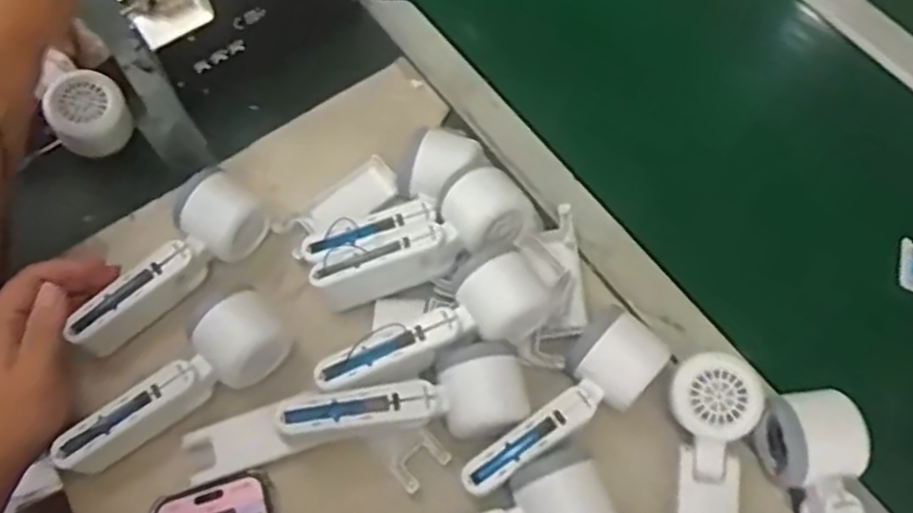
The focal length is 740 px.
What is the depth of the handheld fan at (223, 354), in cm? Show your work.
Endpoints: (53, 464), (277, 315)
Physical span ≈ 18.5 cm
Span in the image = √((277 − 53)² + (464 − 315)²) = 269 px
Distance from the camera = focal length × physical span ÷ span in the image = 740 × 18.5 ÷ 269 = 50.9 cm
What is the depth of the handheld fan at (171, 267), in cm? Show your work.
Endpoints: (242, 188), (97, 356)
Physical span ≈ 16.6 cm
Span in the image = √((242 − 97)² + (356 − 188)²) = 222 px
Distance from the camera = focal length × physical span ÷ span in the image = 740 × 16.6 ÷ 222 = 55.3 cm
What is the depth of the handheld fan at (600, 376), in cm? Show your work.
Endpoints: (635, 317), (478, 496)
Physical span ≈ 16.1 cm
Span in the image = √((635 − 478)² + (496 − 317)²) = 238 px
Distance from the camera = focal length × physical span ÷ span in the image = 740 × 16.1 ÷ 238 = 50.1 cm
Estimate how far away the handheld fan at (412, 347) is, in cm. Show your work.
Endpoints: (323, 389), (533, 263)
Physical span ≈ 17.0 cm
Span in the image = √((533 − 323)² + (389 − 263)²) = 245 px
Distance from the camera = focal length × physical span ÷ span in the image = 740 × 17.0 ÷ 245 = 51.3 cm
